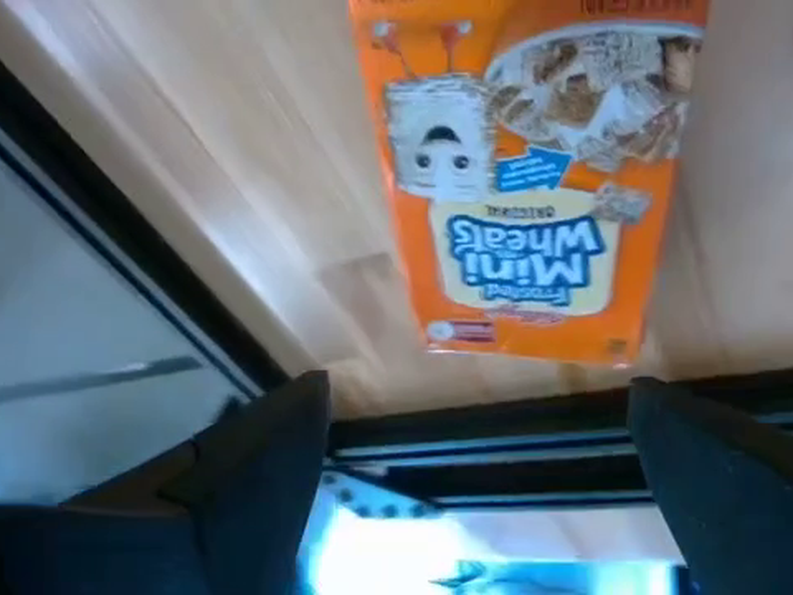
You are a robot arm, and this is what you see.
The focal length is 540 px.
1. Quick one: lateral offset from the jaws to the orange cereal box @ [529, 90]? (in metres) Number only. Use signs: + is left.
-0.012
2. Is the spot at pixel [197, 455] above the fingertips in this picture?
no
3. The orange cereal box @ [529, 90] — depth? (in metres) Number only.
0.123
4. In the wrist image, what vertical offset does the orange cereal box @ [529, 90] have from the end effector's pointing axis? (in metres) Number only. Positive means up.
+0.059
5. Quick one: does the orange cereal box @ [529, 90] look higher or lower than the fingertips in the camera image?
higher
